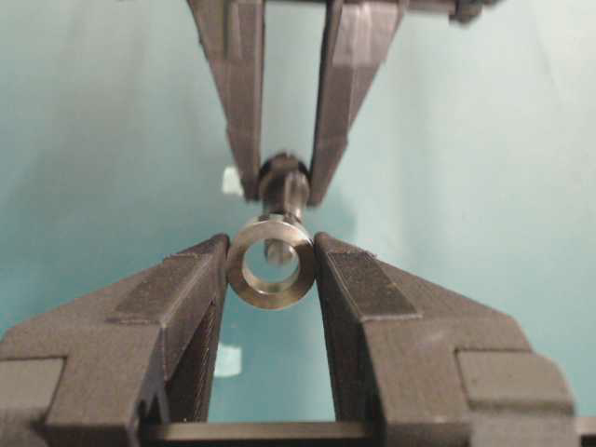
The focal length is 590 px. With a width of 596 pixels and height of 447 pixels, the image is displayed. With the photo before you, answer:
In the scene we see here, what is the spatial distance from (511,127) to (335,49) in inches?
6.90

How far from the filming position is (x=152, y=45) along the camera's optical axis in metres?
0.318

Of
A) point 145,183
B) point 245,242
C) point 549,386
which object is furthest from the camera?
point 145,183

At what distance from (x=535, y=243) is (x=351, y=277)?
202 millimetres

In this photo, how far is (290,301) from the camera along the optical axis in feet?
0.531

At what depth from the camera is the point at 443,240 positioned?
277mm

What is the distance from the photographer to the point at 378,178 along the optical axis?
291mm

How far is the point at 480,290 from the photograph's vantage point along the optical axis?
0.876ft

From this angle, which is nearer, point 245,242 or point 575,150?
point 245,242

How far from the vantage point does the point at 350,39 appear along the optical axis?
178 millimetres

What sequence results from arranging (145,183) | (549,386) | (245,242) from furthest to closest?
1. (145,183)
2. (245,242)
3. (549,386)

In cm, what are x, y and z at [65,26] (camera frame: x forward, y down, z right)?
(31.8, -10.4, -11.9)

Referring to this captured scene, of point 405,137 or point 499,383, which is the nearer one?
point 499,383

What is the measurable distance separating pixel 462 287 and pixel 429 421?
0.211 meters

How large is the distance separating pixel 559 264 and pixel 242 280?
18.3 centimetres

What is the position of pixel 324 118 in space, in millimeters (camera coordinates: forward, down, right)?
(189, -32, 12)

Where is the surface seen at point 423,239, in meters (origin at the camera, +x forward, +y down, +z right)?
(0.276, 0.009, 0.063)

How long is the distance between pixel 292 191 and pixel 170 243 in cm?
8.6

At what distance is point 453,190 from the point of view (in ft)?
0.959

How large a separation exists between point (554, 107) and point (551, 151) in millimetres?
33

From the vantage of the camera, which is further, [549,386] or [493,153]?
[493,153]

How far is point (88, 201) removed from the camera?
264mm

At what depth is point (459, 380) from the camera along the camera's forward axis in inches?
2.83
